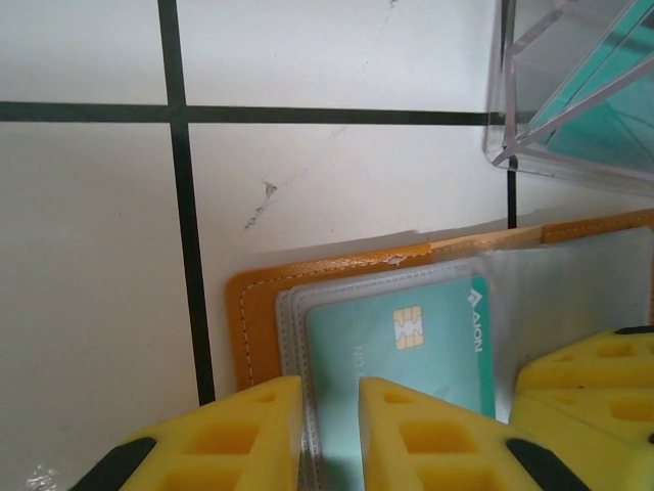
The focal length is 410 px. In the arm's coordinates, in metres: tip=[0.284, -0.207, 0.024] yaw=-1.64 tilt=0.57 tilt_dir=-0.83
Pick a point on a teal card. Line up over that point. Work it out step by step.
Teal card: pixel (409, 339)
Spot straight below the gripper: (320, 384)
Offset right in the picture ≈ 0.024 m
Offset up in the picture ≈ 0.010 m
Picture right, in the arm's axes = (cos(yaw), sin(yaw)) = (cos(-1.64), sin(-1.64)) = (-0.069, -0.998)
Picture up, in the arm's axes = (-sin(yaw), cos(yaw)) = (0.998, -0.069)
Move = offset right × picture right + offset up × picture up = 0.024 × (-0.069, -0.998) + 0.010 × (0.998, -0.069) = (0.008, -0.025) m
New position = tip + move = (0.284, -0.207) + (0.008, -0.025) = (0.292, -0.232) m
Length of the move = √(0.008² + (-0.025)²) = 0.026 m
Lined up before moving (within 0.02 m)? 0.026 ≥ 0.02, so no
